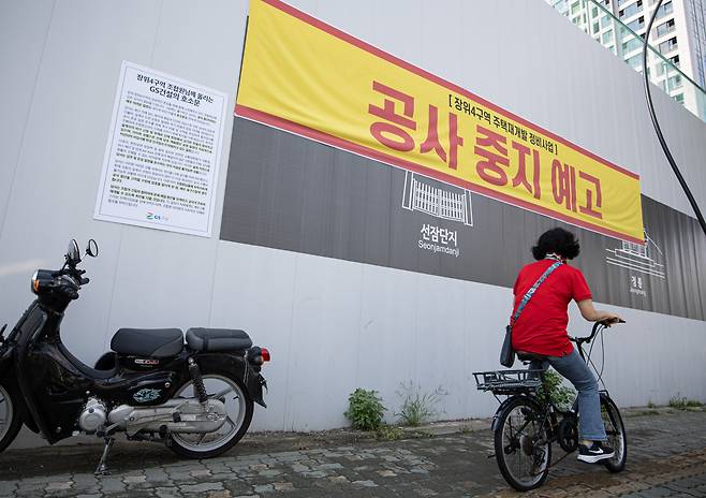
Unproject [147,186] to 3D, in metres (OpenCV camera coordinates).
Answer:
(-1.69, -0.52, 3.69)

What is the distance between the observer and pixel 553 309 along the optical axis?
291 centimetres

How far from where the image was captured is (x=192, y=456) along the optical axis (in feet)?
9.68

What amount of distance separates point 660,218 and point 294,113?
785cm

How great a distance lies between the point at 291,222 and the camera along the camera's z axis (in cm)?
428

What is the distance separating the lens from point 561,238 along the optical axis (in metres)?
3.11

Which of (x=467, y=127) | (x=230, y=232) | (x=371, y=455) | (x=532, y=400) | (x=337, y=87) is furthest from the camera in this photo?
(x=467, y=127)

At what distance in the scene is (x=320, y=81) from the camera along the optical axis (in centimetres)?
470

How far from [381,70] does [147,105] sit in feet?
8.58

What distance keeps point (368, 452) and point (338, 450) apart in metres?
0.23

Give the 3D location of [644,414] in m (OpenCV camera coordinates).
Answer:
(4.14, 2.36, 6.39)

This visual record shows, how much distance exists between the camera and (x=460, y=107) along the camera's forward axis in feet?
19.2

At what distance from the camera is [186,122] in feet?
12.9

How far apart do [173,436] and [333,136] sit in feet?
10.3

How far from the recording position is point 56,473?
8.52 feet

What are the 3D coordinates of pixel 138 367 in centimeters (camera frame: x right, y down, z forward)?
(-136, 75, 286)

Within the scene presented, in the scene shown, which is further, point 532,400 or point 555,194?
point 555,194

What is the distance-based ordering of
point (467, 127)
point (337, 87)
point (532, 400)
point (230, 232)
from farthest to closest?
point (467, 127)
point (337, 87)
point (230, 232)
point (532, 400)

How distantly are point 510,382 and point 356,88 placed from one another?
3.52 meters

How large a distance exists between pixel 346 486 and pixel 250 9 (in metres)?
4.25

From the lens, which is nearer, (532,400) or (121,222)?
(532,400)

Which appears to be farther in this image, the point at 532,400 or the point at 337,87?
the point at 337,87

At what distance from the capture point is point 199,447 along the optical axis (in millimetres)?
3000
